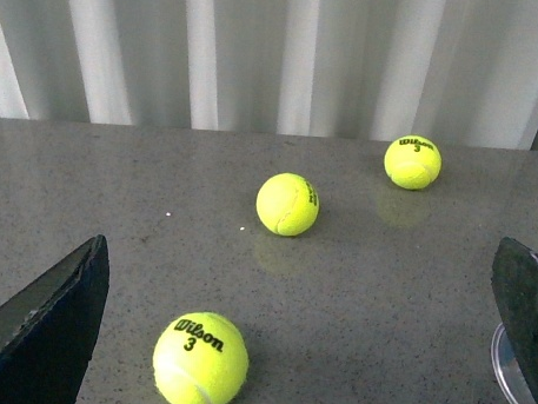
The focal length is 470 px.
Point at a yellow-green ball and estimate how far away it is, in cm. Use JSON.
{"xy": [412, 156], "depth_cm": 57.4}
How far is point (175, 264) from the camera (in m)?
0.47
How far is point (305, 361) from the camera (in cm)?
38.1
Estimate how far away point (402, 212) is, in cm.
56.4
